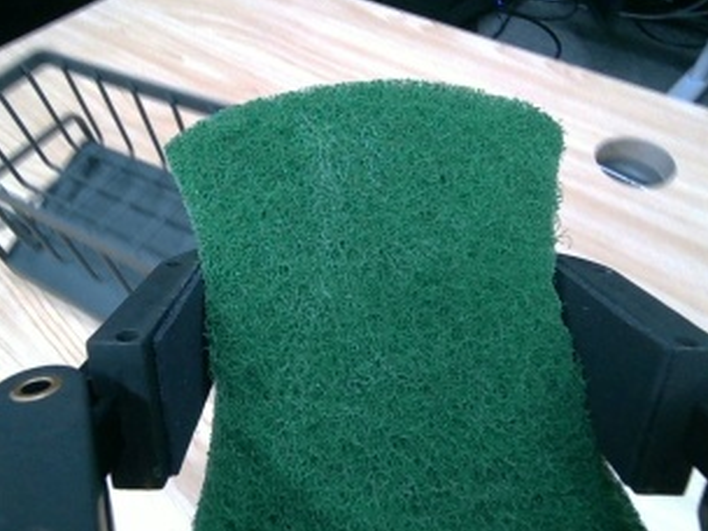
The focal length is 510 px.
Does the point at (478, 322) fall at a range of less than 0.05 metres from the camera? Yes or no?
No.
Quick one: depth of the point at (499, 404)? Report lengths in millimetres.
I'd estimate 76 millimetres.
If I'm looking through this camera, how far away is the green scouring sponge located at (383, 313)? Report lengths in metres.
About 0.08 metres from the camera.
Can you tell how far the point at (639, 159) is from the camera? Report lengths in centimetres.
I'd say 36 centimetres.
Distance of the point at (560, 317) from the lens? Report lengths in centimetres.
Estimated at 9 centimetres.
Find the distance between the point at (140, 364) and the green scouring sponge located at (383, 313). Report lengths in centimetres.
Best guess: 4 centimetres.
